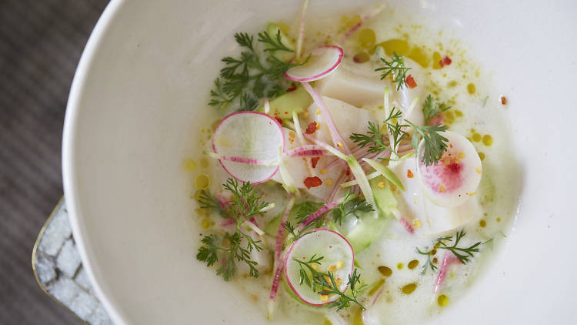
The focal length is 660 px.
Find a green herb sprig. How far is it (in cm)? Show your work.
Pixel: (235, 239)
Opposite edges: (225, 279), (238, 182)
Size in pixels = √((238 - 225)² + (279 - 182)²) = 98 px
True size ≈ 3.6 cm
Distance from the camera = focal length × true size / size in pixels = 660 × 3.6 / 98 = 24.2 cm
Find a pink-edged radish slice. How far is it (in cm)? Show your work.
Pixel: (329, 261)
Opposite edges: (297, 296), (338, 233)
Size in pixels = √((338 - 297)² + (296 - 233)²) = 75 px
True size ≈ 2.7 cm
Distance from the camera = focal length × true size / size in pixels = 660 × 2.7 / 75 = 23.8 cm
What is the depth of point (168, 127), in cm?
24.3
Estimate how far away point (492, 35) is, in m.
0.25
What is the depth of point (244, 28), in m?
0.25
